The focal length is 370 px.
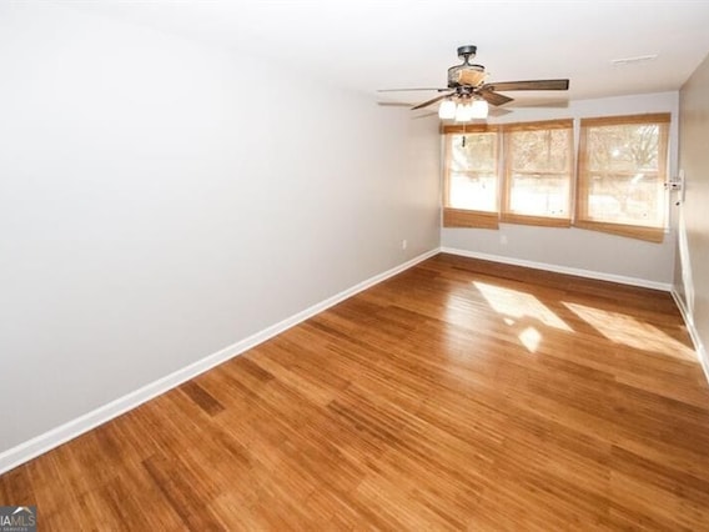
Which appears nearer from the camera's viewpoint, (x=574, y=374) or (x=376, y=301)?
(x=574, y=374)

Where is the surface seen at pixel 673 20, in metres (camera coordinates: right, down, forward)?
(1.80, -1.39, 2.06)

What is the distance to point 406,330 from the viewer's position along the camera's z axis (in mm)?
3501

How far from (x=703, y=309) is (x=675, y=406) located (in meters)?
0.99

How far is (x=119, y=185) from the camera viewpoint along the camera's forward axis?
223 centimetres

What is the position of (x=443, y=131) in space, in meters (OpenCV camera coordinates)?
(1.37, -2.06, 5.64)

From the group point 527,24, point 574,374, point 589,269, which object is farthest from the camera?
point 589,269

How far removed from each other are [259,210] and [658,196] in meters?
4.50

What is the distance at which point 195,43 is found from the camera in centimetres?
247

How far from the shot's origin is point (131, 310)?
7.88 ft

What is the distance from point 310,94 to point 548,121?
129 inches

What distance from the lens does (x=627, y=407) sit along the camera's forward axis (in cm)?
236

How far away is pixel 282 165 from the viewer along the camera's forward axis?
127 inches

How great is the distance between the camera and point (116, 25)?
2120 millimetres

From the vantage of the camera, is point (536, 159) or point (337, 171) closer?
point (337, 171)

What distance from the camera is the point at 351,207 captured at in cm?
414

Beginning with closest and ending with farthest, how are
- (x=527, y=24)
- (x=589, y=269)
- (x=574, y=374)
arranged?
(x=527, y=24)
(x=574, y=374)
(x=589, y=269)

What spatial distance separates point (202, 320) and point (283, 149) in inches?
62.2

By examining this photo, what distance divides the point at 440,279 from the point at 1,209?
13.9ft

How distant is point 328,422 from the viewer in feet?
7.54

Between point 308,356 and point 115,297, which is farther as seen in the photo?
point 308,356

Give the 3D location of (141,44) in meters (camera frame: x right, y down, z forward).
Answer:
(-1.28, -1.33, 2.23)

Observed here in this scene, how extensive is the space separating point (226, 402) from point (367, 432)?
0.98 meters
